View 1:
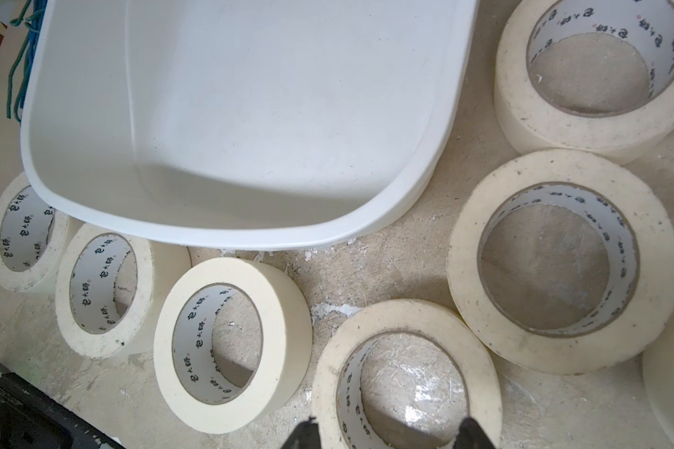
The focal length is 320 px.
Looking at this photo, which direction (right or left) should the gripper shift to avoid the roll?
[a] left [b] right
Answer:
a
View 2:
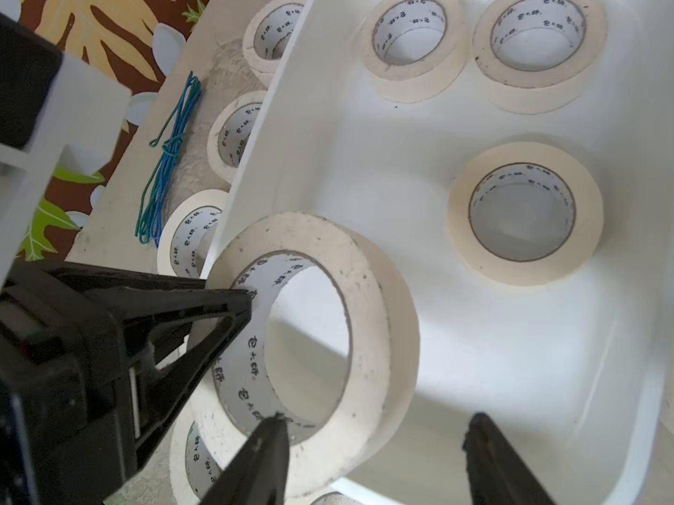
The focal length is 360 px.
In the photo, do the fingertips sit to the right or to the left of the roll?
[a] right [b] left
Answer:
b
